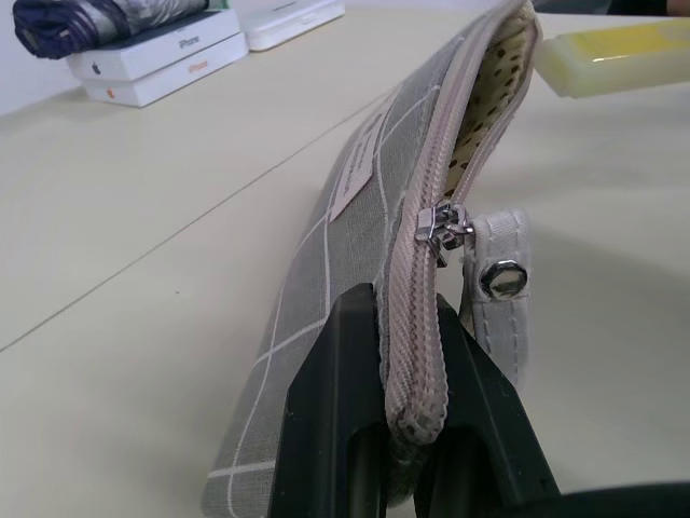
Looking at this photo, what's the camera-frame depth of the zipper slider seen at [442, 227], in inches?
Around 3.0 in.
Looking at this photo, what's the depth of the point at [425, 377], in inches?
Around 2.4 in.
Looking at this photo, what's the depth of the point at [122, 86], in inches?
Around 18.1 in.
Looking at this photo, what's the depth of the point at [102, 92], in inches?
Around 18.9 in.
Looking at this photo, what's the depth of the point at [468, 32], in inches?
Around 4.4 in.
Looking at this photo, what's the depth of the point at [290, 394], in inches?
Around 2.5 in.
